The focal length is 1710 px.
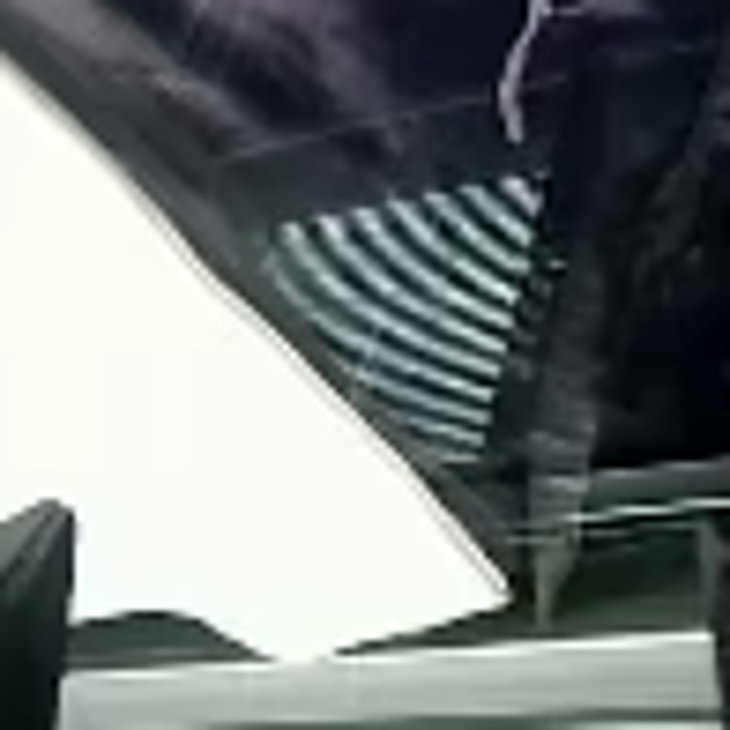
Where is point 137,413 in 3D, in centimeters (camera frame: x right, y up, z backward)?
(-4.2, -0.9, -31.7)

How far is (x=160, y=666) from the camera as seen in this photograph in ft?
1.25

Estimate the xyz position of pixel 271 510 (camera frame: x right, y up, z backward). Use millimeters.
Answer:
(-18, -28, -331)

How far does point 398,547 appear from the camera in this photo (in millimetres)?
331

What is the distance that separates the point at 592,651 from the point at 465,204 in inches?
4.79

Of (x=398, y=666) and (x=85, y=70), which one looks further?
(x=398, y=666)

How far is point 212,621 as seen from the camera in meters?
0.36

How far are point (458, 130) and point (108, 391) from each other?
9.7 cm

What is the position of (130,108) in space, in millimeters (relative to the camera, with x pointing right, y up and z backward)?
(-36, 39, -259)

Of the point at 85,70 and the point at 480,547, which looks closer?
the point at 85,70

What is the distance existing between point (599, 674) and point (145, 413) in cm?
10.9

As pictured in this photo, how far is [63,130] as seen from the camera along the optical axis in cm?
26.6

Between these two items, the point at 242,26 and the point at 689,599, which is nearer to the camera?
the point at 242,26

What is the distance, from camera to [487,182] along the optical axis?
256 millimetres

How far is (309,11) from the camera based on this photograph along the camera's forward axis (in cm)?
23.8

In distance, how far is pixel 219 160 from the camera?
0.27 metres

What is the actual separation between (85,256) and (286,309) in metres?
0.04

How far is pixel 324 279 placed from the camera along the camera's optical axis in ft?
0.92

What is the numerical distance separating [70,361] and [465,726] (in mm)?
128

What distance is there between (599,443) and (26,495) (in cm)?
11.9

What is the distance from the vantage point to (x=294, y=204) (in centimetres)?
26.9
